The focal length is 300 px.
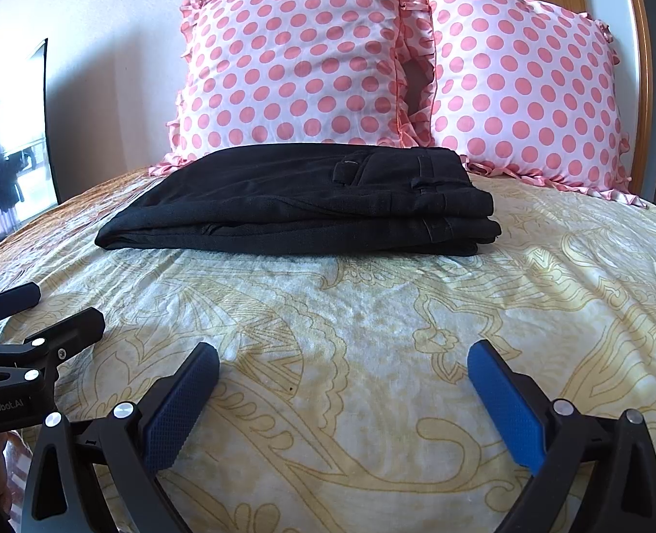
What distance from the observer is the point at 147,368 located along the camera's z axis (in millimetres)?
108

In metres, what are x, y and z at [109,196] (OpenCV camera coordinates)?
(-0.368, -0.113, 0.394)

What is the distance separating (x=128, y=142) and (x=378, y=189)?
78.2cm

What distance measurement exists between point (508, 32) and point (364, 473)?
1.775 ft

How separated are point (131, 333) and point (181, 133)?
48.4 centimetres

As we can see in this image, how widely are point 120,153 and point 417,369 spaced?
2.981ft

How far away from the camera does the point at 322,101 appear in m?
0.41

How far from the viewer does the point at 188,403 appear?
0.264 feet

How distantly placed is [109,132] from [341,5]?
710 mm

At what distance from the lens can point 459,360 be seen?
109mm

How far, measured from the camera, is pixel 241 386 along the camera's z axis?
10.4 cm

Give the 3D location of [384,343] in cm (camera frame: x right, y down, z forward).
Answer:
(2.3, 3.2, 12.1)

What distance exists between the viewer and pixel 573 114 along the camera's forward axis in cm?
29.7

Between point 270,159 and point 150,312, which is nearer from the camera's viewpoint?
point 150,312

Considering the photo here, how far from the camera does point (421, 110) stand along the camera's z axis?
0.44 metres

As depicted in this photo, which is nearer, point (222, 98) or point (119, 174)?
point (222, 98)

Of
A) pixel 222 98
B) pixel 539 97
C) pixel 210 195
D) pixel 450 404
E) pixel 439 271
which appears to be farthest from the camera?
pixel 222 98

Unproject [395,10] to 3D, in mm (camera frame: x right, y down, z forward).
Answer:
(108, -439, 364)

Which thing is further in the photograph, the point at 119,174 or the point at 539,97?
the point at 119,174

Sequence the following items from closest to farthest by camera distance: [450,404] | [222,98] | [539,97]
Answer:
[450,404], [539,97], [222,98]

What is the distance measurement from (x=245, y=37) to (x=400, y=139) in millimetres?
332

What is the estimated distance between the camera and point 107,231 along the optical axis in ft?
0.67

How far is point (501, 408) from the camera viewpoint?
2.94 inches
